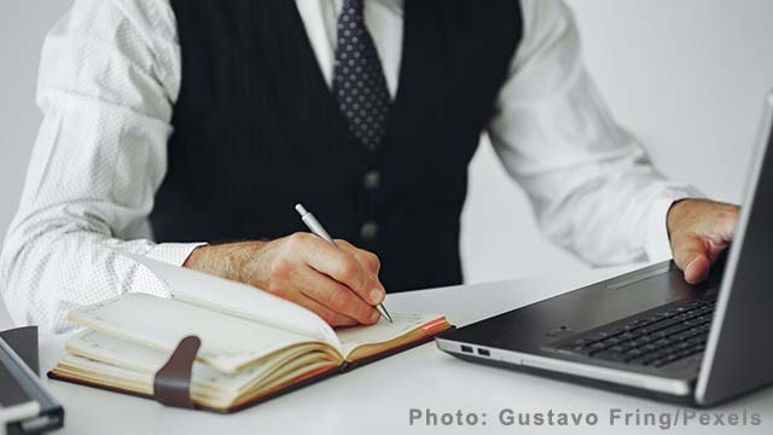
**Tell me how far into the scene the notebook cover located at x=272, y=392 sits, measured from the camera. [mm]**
1111 mm, roughly.

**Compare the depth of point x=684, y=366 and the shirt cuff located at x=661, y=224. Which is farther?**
The shirt cuff located at x=661, y=224 sits farther back.

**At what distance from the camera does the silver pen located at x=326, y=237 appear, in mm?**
Its depth is about 1254 mm.

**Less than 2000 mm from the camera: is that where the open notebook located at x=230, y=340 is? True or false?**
true

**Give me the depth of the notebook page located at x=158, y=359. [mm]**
Approximately 1134 mm.

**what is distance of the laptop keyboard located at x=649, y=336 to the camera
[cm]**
112.0 cm from the camera.

